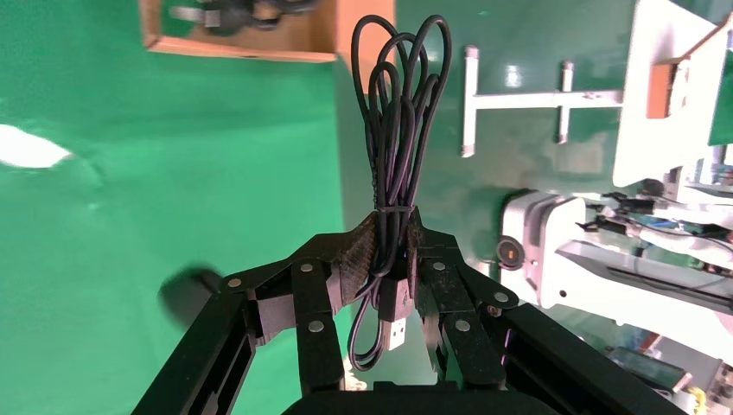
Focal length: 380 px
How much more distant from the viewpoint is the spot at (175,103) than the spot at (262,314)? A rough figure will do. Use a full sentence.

How much farther the spot at (175,103) is than the spot at (262,314) from the camera: 24 cm.

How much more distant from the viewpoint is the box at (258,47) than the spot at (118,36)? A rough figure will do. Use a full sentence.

How much farther the box at (258,47) is than the spot at (118,36) from the camera: 6 cm.

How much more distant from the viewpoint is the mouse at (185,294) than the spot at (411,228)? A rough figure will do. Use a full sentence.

How much farther the mouse at (185,294) is than the spot at (411,228) from the camera: 24 cm.

